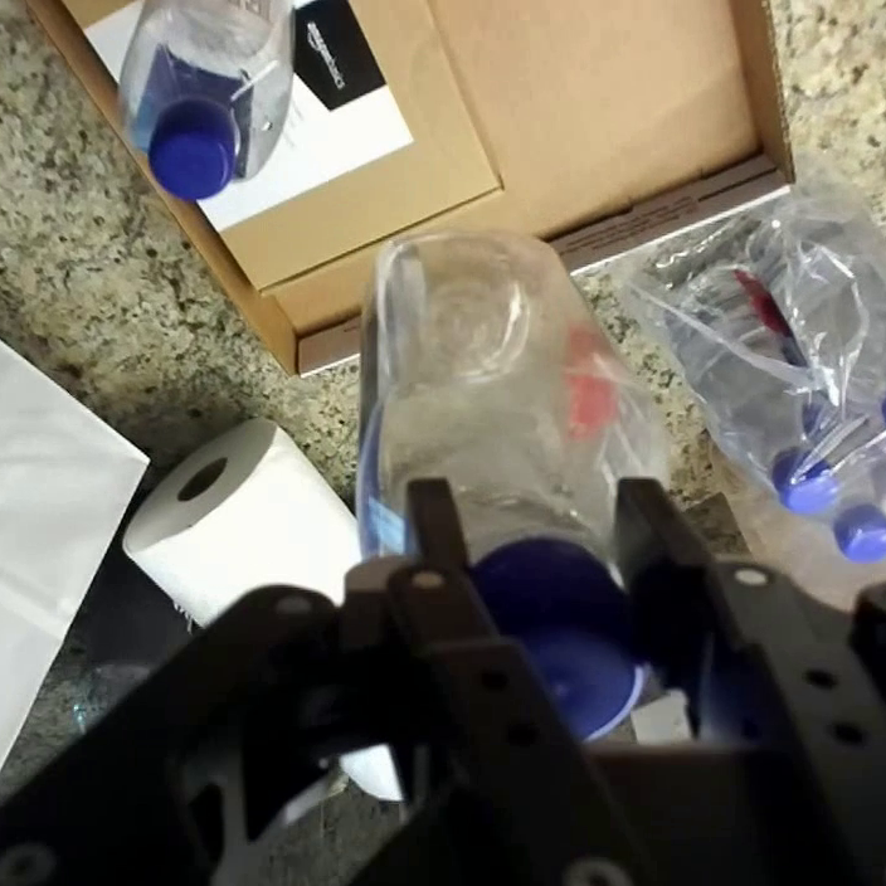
Prompt: If a person carried the blue cap located at [193, 136] to the paper towel roll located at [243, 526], would they be moving it farther from the camera or closer to the camera?
A. closer B. farther
Response: B.

Prompt: hey, in this photo is the blue cap located at [193, 136] on the left or right side of the bottle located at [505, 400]?
A. right B. left
Response: B.

Prompt: Okay, so there's the blue cap located at [193, 136]. Is the bottle farther from the camera than that, or closer?
A. farther B. closer
Response: B.

Prompt: Does the paper towel roll appear to the left or to the right of the bottle in the frame?
A. left B. right
Response: A.

Prompt: Is the blue cap located at [193, 136] too wide to fit in a gripper that opens to 5 centimetres?
A. No B. Yes
Response: A.

